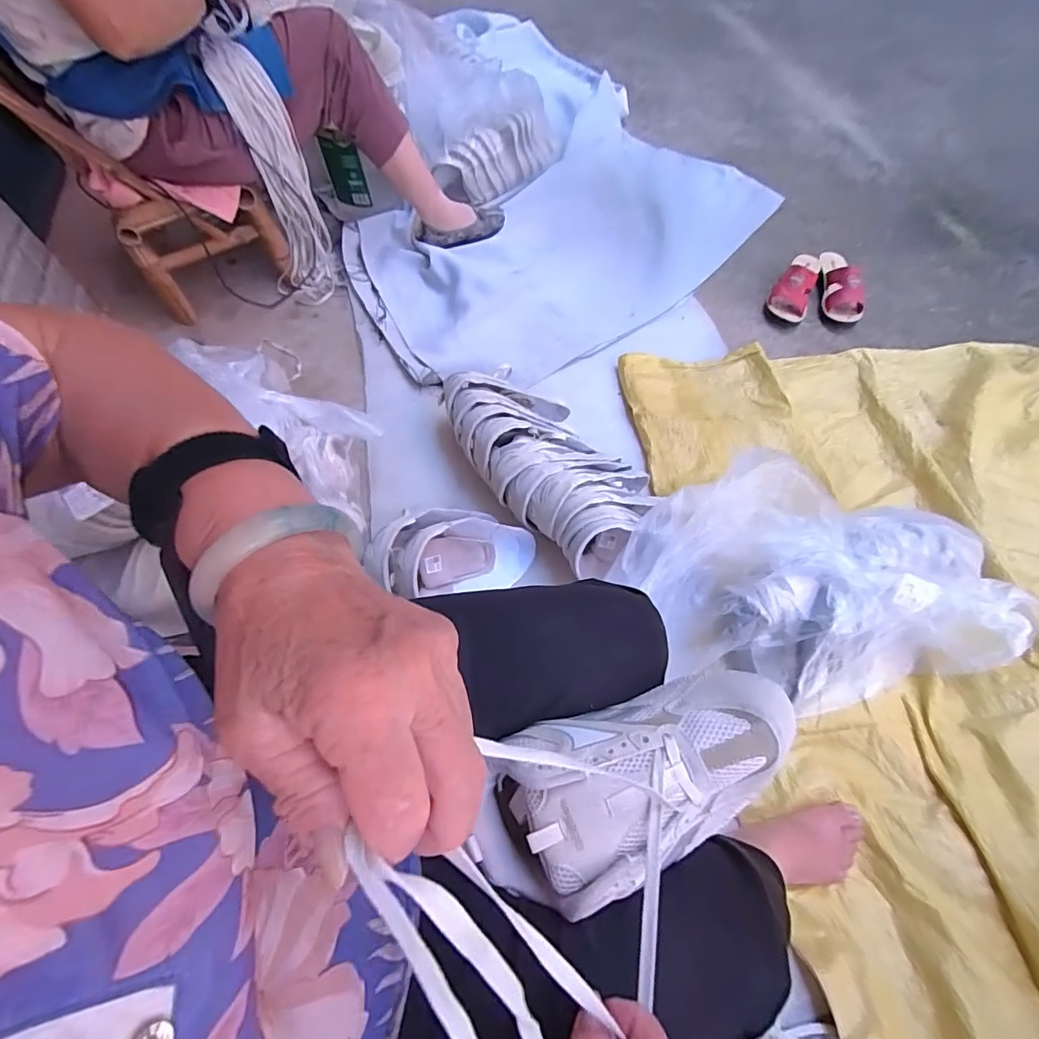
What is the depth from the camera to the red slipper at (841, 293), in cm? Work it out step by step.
Edge pixels: (840, 254), (842, 325)
True span parallel to the image plane ~ 16.1 cm
Span in pixels = sqrt((842 - 840)**2 + (325 - 254)**2) = 71 px
Focal length ~ 510 px
Distance = focal length * true span / span in pixels = 510 * 16.1 / 71 = 115.6 cm
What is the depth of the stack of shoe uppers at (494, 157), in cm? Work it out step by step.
Edge pixels: (445, 192), (549, 125)
True span parallel to the image plane ~ 31.2 cm
Span in pixels = sqrt((549 - 445)**2 + (192 - 125)**2) = 124 px
Distance = focal length * true span / span in pixels = 510 * 31.2 / 124 = 128.3 cm
